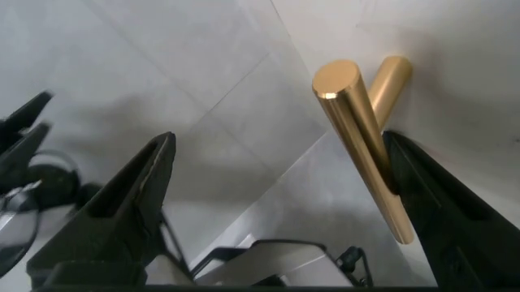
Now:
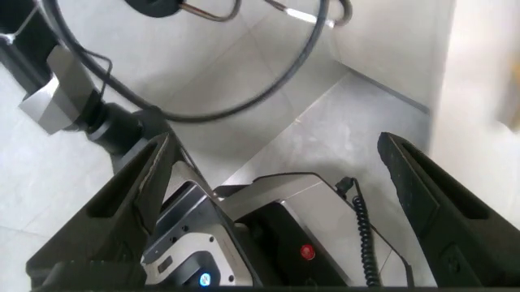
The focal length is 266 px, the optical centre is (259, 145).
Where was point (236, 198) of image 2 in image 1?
[233, 265]
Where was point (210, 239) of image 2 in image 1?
out of view
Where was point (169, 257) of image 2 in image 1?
out of view
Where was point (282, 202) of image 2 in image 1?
[282, 276]
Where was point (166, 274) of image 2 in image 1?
out of view
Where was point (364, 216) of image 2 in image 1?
out of view
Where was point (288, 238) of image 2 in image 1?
out of view
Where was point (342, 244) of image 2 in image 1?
out of view
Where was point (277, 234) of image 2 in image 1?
out of view
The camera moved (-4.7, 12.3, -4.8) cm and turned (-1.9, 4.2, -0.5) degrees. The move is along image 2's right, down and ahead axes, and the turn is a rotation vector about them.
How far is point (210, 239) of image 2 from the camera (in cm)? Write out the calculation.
Match in image 1: out of view, so can't triangulate
Estimated depth ~ 36.1 cm
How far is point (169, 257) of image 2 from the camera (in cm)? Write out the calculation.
Match in image 1: out of view, so can't triangulate
Estimated depth ~ 37.5 cm
